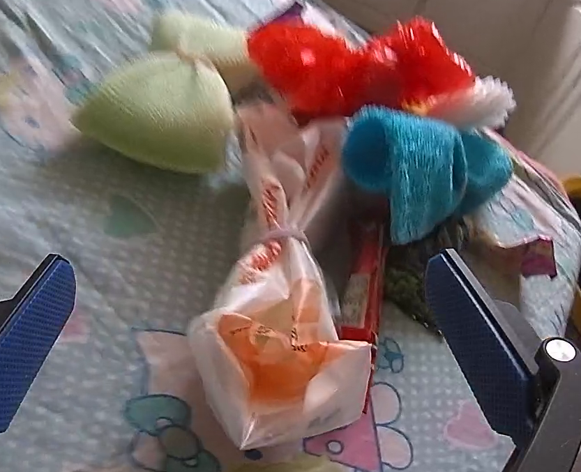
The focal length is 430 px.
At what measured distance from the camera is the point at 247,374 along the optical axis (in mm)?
125

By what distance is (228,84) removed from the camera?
0.247m

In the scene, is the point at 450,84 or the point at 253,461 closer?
the point at 253,461

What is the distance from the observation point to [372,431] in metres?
0.185

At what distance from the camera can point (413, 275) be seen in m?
0.223

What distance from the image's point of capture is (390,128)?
7.32 inches

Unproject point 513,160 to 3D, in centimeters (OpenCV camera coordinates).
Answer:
(20.1, -5.8, 34.4)

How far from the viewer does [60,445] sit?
13.7cm

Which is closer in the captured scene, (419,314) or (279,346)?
(279,346)

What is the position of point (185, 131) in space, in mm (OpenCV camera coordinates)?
(-53, -53, 211)

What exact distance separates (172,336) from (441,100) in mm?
207

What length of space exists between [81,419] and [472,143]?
0.270 m

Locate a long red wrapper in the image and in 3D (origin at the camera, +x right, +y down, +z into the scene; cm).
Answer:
(364, 286), at (3.5, 2.5, 20.1)

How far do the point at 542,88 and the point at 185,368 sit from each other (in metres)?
1.352

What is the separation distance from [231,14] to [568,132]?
0.987 m

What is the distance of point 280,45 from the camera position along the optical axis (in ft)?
0.691

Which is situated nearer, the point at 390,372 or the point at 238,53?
the point at 390,372

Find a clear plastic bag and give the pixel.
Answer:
(280, 349)

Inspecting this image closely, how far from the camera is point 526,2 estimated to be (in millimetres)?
1164
